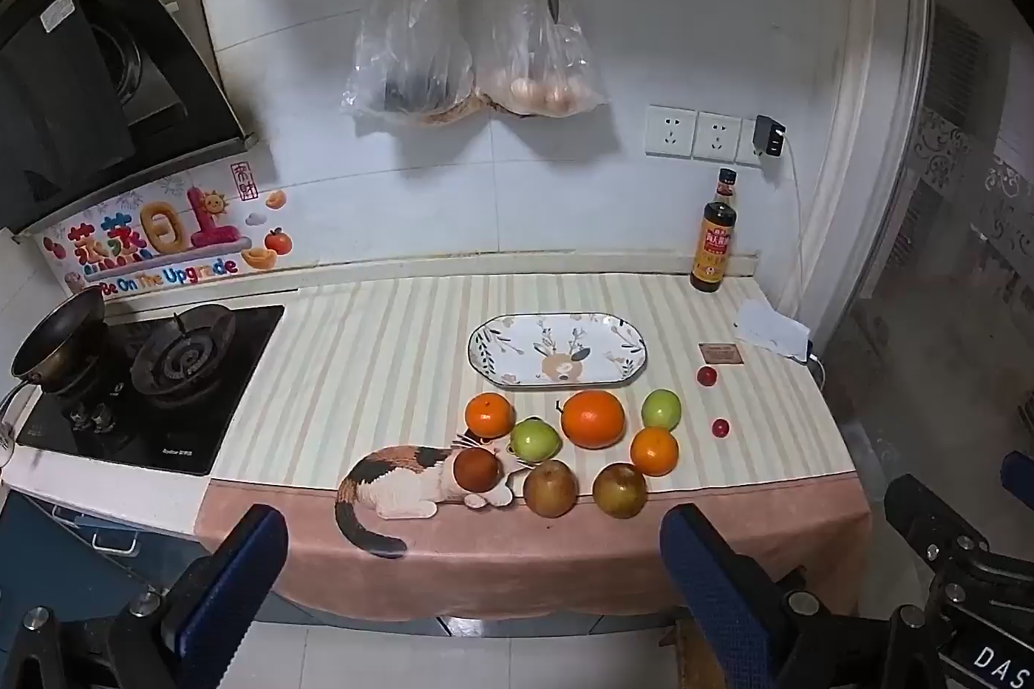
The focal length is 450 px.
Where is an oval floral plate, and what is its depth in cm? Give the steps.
Location: (520, 350)
Edge pixels: (468, 352), (644, 347)
Apparent size = √((644 − 468)² + (352 − 347)²) = 176 px
True size ≈ 27.7 cm
Depth = focal length × true size ÷ apparent size = 450 × 27.7 ÷ 176 = 70.8 cm
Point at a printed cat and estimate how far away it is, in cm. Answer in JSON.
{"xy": [397, 480], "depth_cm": 58.0}
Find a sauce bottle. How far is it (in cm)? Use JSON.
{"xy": [718, 224], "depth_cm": 68.8}
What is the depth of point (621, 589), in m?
0.544
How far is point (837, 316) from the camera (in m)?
0.674
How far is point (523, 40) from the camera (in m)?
0.474
